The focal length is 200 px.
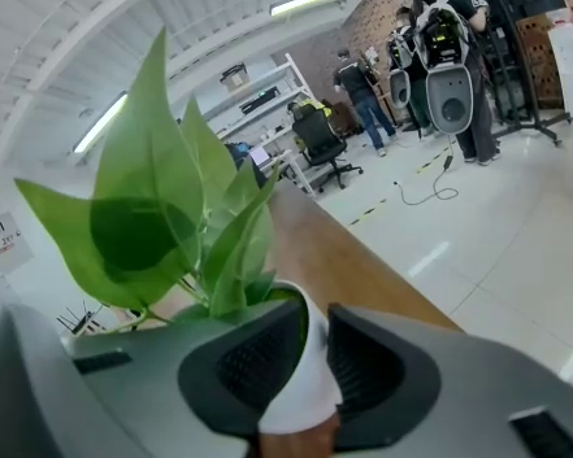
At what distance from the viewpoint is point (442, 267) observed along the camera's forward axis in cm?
81.2

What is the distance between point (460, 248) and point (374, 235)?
23.61 inches

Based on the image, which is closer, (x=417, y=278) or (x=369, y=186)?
(x=417, y=278)

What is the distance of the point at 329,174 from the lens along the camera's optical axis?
8.792 feet

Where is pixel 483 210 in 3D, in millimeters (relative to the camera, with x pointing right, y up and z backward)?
(1169, 63, -823)

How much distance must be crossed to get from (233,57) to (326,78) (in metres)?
3.105

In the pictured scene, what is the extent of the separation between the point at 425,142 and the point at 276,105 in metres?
2.191

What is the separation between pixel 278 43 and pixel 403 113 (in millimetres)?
2686

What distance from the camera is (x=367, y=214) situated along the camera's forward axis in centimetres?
157.7

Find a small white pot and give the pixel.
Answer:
(300,378)

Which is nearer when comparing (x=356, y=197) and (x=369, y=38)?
(x=356, y=197)

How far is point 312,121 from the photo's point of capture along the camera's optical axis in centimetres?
238.6

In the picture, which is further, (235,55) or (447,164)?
(235,55)

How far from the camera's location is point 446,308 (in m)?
0.670

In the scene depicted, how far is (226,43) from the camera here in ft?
7.277

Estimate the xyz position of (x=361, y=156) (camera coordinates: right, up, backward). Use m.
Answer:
(1.212, 1.165, -2.847)

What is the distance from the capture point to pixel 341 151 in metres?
2.179

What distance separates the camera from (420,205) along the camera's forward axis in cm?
124.1
